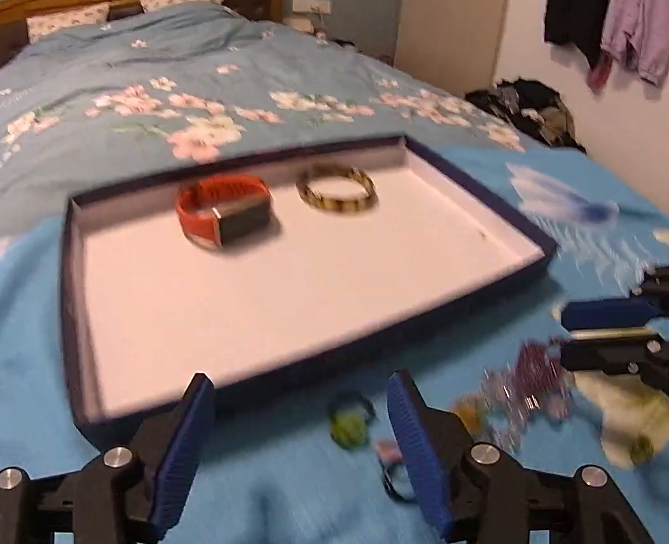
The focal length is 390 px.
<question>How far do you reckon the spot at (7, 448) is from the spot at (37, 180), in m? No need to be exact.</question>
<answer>0.4 m</answer>
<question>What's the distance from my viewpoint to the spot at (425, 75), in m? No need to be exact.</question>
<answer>2.2 m</answer>
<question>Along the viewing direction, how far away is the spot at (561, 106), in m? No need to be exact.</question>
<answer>1.4 m</answer>
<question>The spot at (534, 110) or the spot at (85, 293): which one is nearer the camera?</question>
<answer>the spot at (85, 293)</answer>
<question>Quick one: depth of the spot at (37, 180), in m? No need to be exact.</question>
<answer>0.4 m</answer>
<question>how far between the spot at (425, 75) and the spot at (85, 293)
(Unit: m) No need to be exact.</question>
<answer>2.5 m</answer>
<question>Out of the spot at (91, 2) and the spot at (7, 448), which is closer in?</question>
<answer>the spot at (7, 448)</answer>
